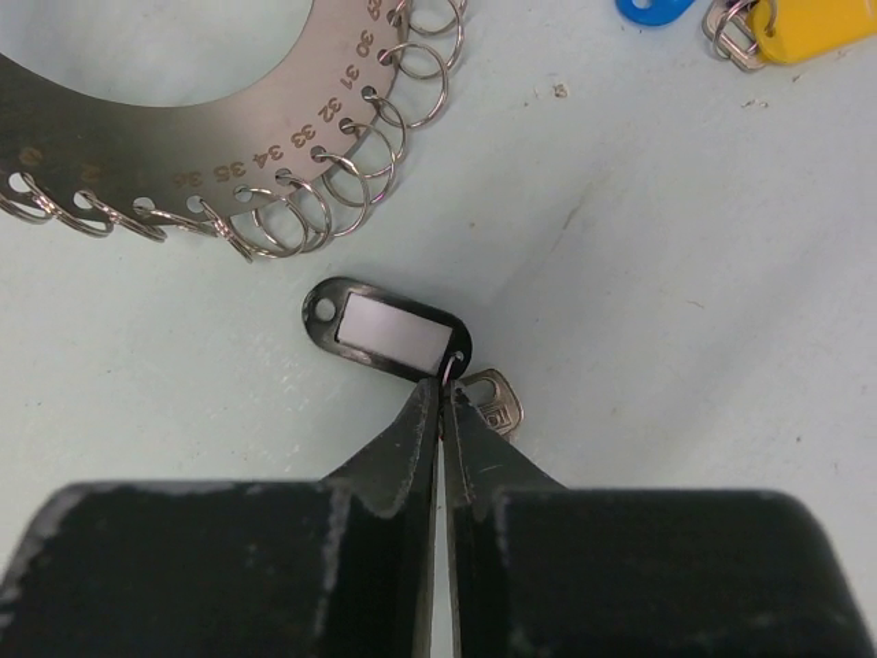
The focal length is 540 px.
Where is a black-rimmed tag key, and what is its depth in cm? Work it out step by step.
Location: (370, 325)
Edges: (305, 304), (468, 359)
Apparent span = sqrt((468 - 305)^2 + (359 - 304)^2) = 172 px
Actual span ≈ 4.8 cm
Depth = focal length * actual span / apparent span = 540 * 4.8 / 172 = 15.1 cm
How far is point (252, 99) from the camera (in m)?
0.134
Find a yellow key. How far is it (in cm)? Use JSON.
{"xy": [796, 30], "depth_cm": 15.1}
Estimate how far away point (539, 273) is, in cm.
15.5
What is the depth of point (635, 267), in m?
0.156
